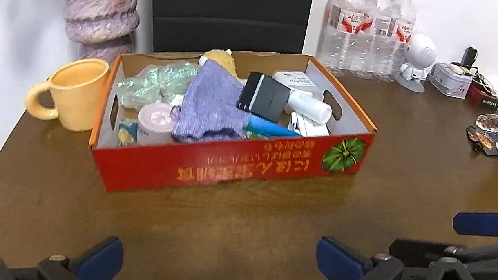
1. How far does the white plastic bottle at (307, 104) sit from the dark grey rectangular case at (263, 98)? (in centimetres)
Approximately 6.3 centimetres.
2. How far is the red cardboard box at (232, 165) from where the picture was taken? (in centimetres)
Approximately 33.2 centimetres.
3. Please tell me the depth of the brown wooden desk at (224, 216) as seen from the camera. (in centimetres)
Approximately 32.5 centimetres.
